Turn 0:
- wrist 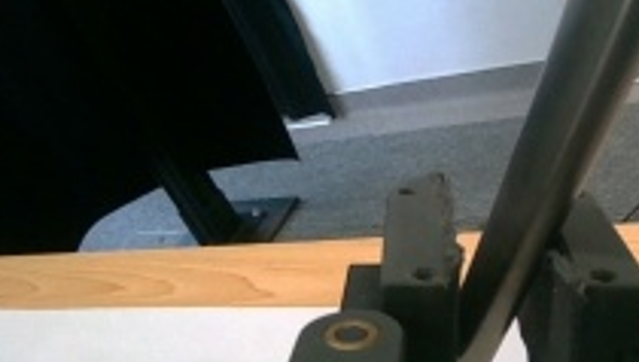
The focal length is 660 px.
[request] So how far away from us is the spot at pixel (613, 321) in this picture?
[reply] 0.07 m
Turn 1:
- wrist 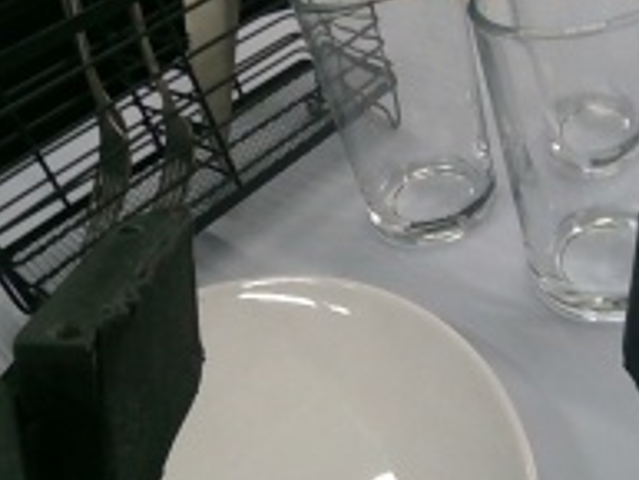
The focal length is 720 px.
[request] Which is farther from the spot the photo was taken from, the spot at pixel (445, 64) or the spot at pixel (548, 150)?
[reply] the spot at pixel (445, 64)
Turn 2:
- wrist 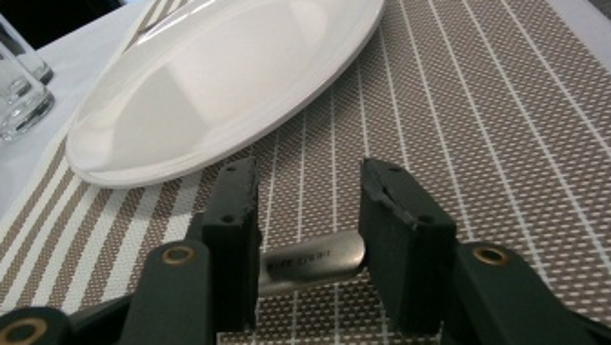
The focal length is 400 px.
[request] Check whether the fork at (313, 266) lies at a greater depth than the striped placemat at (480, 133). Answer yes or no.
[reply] no
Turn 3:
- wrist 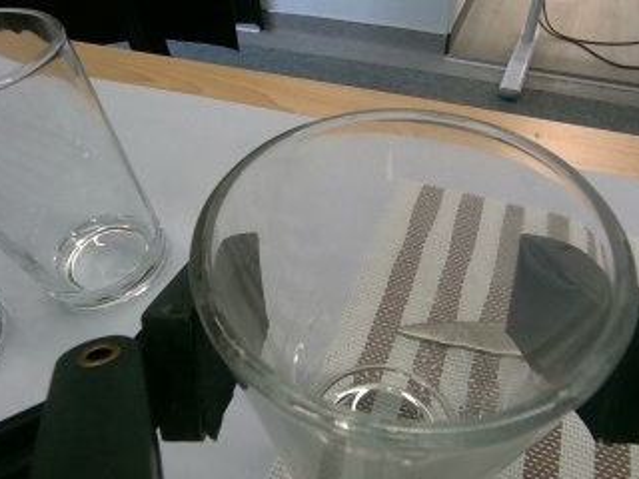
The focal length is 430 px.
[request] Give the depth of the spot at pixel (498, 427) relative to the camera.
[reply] 0.05 m
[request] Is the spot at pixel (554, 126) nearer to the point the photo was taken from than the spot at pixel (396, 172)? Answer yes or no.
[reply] no
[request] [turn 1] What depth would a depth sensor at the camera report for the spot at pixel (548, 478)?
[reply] 0.20 m
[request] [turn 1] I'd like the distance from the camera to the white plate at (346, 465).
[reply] 0.23 m
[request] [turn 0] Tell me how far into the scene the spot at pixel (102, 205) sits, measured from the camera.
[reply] 1.60 m
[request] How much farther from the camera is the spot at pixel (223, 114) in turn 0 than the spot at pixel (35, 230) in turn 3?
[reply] 1.34 m
